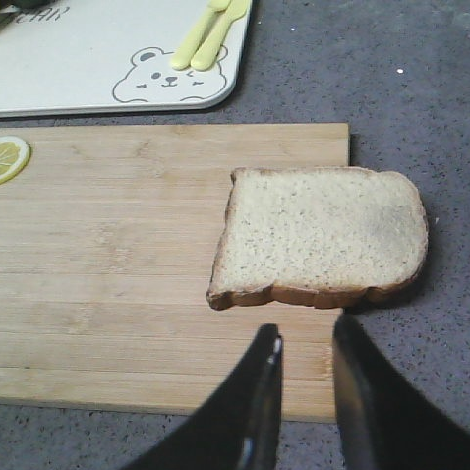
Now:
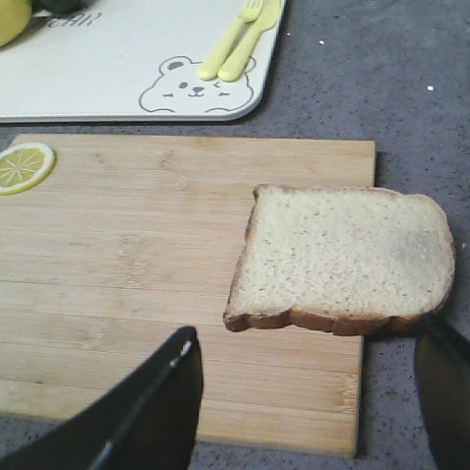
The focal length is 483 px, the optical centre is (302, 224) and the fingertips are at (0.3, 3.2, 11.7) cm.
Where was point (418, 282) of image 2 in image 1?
[394, 254]
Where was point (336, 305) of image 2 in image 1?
[316, 279]
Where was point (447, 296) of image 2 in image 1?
[422, 266]
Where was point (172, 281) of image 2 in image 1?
[155, 265]
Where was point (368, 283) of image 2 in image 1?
[346, 257]
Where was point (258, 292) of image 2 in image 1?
[239, 270]
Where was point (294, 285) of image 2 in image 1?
[275, 262]
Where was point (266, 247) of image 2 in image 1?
[246, 227]
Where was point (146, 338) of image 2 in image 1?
[131, 320]
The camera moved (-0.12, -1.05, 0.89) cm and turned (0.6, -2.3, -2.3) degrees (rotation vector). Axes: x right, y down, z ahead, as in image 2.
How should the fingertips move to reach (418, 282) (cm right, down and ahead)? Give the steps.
In image 1: (394, 254)
Lens distortion: small
Without the rotation = (394, 254) rotated by (-0.6, 2.3, 2.3) degrees = (413, 263)
Shift in y = 263 - 282 = -19 px
Pixels from centre = 263 - 224 = 39 px
Depth = (focal length * move down - pixels from centre * move ahead) / shift = (483 * (-1.05) - 39 * 0.89) / (-19) = (-507.15 - 34.71) / (-19) = -541.86 / (-19) = 28.5 cm
Right of the camera = (x - centre x) * depth / focal length = (418 - 302) * 28.5 / 483 = 6.8 cm
Down from the camera = (y - centre y) * depth / focal length = (282 - 224) * 28.5 / 483 = 3.4 cm
From the fingertips = (right, down, depth) - fingertips = (6.8, 3.4, 28.5) - (0.3, 3.2, 11.7) = (6.5, 0.2, 16.8) cm
If I closed now, would that point be between the fingertips? no
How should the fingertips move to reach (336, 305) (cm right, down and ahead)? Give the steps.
In image 1: (316, 279)
Lens distortion: small
Without the rotation = (316, 279) rotated by (-0.6, 2.3, 2.3) degrees = (333, 285)
Shift in y = 285 - 305 = -20 px
Pixels from centre = 285 - 224 = 61 px
Depth = (focal length * move down - pixels from centre * move ahead) / shift = (483 * (-1.05) - 61 * 0.89) / (-20) = (-507.15 - 54.29) / (-20) = -561.44 / (-20) = 28.1 cm
Right of the camera = (x - centre x) * depth / focal length = (336 - 302) * 28.1 / 483 = 2.0 cm
Down from the camera = (y - centre y) * depth / focal length = (305 - 224) * 28.1 / 483 = 4.7 cm
From the fingertips = (right, down, depth) - fingertips = (2.0, 4.7, 28.1) - (0.3, 3.2, 11.7) = (1.7, 1.5, 16.4) cm
If I closed now, would that point be between the fingertips? no
